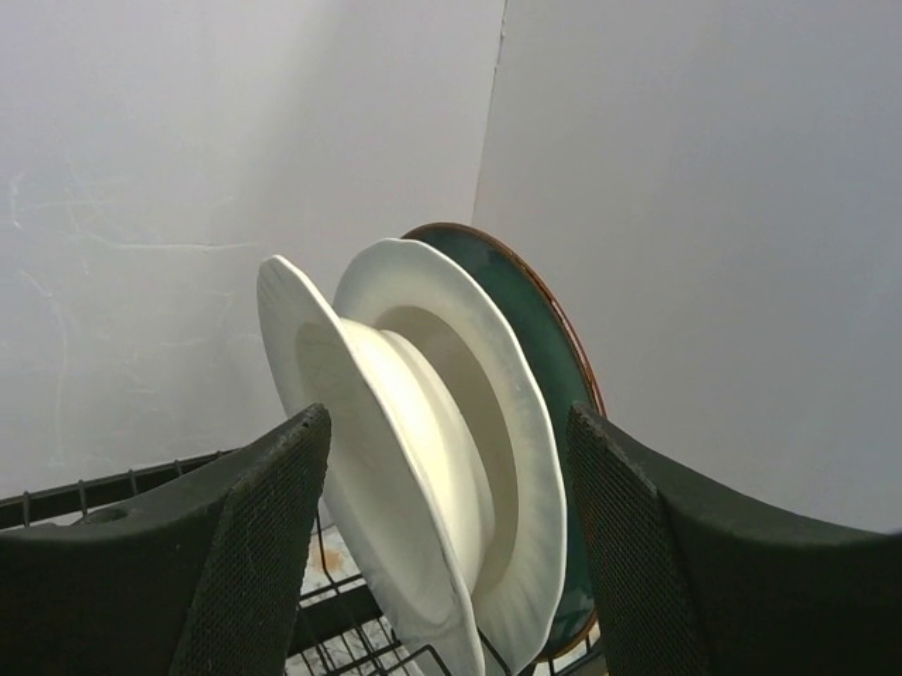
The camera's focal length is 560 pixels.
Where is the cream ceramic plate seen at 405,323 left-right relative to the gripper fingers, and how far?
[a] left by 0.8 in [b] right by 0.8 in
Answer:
[a]
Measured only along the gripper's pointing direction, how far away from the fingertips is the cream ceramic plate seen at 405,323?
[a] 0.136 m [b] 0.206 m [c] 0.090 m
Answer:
[c]
